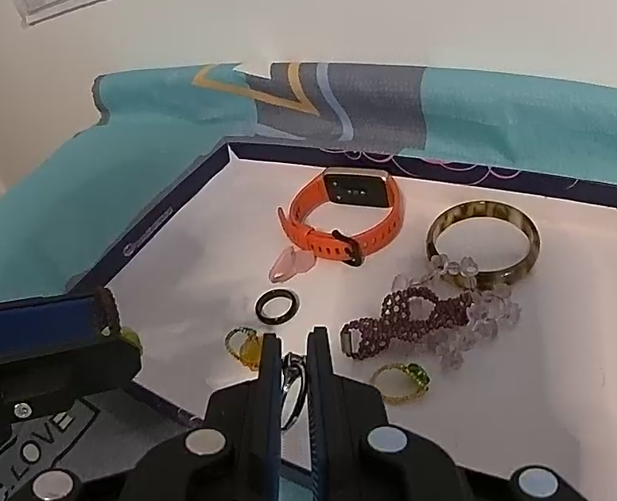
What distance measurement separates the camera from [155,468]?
2.81 inches

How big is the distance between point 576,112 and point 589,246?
0.335 feet

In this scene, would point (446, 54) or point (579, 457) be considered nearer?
point (579, 457)

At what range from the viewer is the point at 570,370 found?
0.185 m

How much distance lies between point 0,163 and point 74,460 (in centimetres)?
122.7

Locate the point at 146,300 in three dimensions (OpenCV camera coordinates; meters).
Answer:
(-0.096, 0.031, 0.277)

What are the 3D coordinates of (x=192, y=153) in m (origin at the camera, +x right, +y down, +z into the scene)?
(-0.103, -0.087, 0.422)

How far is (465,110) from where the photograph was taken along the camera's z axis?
32.1 cm

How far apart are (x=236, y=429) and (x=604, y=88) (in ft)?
1.013

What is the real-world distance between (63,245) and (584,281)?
36.2 centimetres

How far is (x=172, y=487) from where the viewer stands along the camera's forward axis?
6.8 cm

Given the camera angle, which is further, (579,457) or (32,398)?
(579,457)

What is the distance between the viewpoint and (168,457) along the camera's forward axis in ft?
0.244

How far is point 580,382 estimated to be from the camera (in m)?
0.179

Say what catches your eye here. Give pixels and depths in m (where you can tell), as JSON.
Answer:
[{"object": "tray", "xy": [564, 393], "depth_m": 0.179}, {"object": "yellow ring", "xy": [243, 345]}, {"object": "thin metal ring", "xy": [293, 389]}]

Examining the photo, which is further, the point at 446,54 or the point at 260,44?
the point at 260,44

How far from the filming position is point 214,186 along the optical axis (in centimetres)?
33.5

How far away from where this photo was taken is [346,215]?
11.65 inches
